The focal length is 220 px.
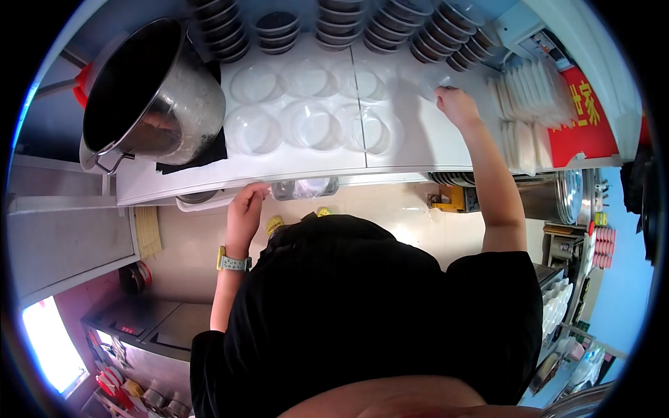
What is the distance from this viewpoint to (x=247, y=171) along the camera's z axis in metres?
0.428

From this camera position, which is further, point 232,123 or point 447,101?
point 232,123

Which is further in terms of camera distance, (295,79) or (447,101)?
(295,79)

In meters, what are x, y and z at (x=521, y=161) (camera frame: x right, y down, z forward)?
(0.543, -0.143, 0.423)

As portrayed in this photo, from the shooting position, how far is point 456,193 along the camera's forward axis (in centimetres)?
111.3

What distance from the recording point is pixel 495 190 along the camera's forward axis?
29.9 centimetres

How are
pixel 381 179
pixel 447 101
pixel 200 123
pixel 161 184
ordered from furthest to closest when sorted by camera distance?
pixel 381 179 → pixel 161 184 → pixel 447 101 → pixel 200 123

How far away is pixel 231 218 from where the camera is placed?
14.28 inches

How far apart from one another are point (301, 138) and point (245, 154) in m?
0.125

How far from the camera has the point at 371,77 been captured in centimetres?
43.3

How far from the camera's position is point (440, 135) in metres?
0.468

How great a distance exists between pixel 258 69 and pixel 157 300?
1635mm

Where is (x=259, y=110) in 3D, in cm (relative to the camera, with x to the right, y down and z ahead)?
(-16.1, -22.1, 41.3)

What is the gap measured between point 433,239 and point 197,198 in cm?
155.8

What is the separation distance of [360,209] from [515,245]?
121.5cm

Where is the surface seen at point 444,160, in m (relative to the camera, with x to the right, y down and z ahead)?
(0.282, -0.129, 0.481)

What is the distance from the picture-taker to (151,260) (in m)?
1.134

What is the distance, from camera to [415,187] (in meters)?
1.487

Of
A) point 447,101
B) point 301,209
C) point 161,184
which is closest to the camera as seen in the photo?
point 447,101

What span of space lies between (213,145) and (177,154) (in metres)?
0.089

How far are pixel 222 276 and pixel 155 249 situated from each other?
1.305m

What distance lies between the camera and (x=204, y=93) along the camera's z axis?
0.924 feet

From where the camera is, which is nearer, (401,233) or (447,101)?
(447,101)
